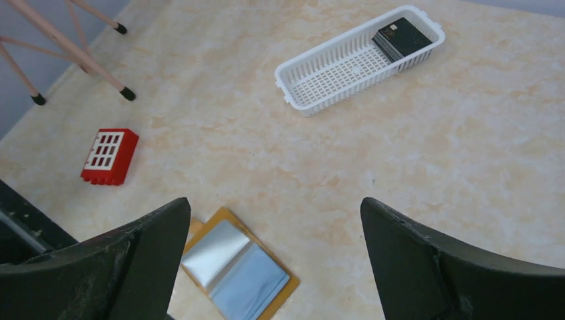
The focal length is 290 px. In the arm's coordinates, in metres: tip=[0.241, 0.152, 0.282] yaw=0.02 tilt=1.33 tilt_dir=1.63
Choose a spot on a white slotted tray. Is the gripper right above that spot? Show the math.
White slotted tray: at (346, 65)
Where the gripper would land: (313, 265)
Offset right in the picture ≈ 0.076 m
Offset up in the picture ≈ 0.336 m
Picture right, in the arm's axes = (cos(yaw), sin(yaw)) = (cos(0.02), sin(0.02)) = (1.000, 0.020)
Picture up, in the arm's axes = (-sin(yaw), cos(yaw)) = (-0.020, 1.000)
Move = offset right × picture right + offset up × picture up = 0.076 × (1.000, 0.020) + 0.336 × (-0.020, 1.000) = (0.069, 0.338) m
Target = tip + move = (0.241, 0.152) + (0.069, 0.338) = (0.310, 0.490) m
Length of the move = √(0.069² + 0.338²) = 0.345 m
Lined up (within 0.02 m)? 0.345 ≥ 0.02, so no
